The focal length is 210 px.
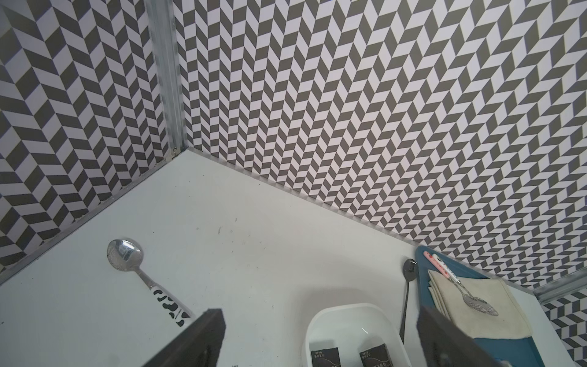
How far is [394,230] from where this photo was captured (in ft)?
2.023

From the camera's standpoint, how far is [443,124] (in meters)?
0.427

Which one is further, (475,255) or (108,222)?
(475,255)

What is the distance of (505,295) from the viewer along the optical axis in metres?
0.539

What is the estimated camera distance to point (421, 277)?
1.717 ft

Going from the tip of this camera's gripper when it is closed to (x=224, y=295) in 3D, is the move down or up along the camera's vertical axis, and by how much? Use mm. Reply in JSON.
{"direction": "down", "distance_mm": 118}

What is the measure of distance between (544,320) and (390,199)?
0.559 metres

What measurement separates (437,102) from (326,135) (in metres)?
0.227

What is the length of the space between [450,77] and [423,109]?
63 millimetres

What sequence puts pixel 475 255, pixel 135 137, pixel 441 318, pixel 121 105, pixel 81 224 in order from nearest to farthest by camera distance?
1. pixel 441 318
2. pixel 81 224
3. pixel 121 105
4. pixel 135 137
5. pixel 475 255

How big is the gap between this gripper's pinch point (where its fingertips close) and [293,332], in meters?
0.314

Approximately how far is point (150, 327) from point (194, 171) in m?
0.318

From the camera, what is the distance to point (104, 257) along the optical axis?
1.114 ft

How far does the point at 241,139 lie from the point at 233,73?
5.69 inches

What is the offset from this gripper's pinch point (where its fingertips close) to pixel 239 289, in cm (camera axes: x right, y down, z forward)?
(-12.2, 11.4, 27.6)

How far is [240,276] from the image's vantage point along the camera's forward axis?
1.268ft

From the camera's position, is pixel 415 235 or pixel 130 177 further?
pixel 415 235

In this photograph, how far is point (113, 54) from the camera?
350 mm

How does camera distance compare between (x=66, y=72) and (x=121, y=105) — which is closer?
(x=66, y=72)

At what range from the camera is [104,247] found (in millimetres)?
348

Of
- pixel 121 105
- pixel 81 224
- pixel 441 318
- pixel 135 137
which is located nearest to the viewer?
pixel 441 318

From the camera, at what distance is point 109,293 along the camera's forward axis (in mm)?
311

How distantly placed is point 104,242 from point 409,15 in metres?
0.633

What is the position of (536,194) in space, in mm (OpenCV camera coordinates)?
(532, 1, 472)

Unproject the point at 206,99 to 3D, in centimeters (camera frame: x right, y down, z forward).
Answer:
(-24.1, -21.0, 49.0)

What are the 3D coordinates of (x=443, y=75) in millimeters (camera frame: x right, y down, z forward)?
(253, -204, 378)

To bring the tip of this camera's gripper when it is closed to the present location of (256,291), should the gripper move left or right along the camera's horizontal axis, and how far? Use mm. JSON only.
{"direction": "left", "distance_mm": 94}
